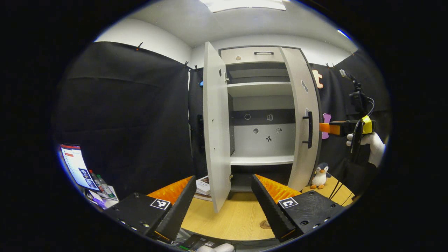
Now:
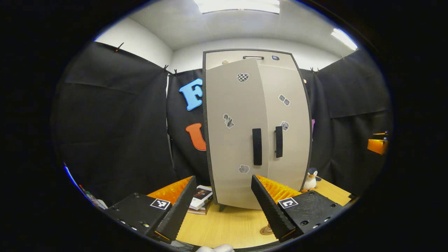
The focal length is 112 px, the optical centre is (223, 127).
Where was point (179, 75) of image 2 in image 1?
[199, 70]
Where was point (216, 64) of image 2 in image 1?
[230, 60]
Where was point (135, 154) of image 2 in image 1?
[156, 140]
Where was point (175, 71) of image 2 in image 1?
[196, 67]
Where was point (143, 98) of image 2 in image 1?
[166, 91]
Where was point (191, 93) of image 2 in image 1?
hidden
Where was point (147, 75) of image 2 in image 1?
[169, 71]
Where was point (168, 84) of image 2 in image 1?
[189, 78]
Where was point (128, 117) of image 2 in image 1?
[152, 107]
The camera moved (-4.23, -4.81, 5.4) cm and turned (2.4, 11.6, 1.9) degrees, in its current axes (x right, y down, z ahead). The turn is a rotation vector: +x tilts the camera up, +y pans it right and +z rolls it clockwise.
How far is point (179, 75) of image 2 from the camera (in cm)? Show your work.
Same point in image 1: (199, 70)
Lens distortion: too large to triangulate
Estimated depth ≈ 105.8 cm
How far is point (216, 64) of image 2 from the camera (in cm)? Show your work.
Same point in image 1: (230, 60)
Lens distortion: too large to triangulate
Estimated depth ≈ 48.1 cm
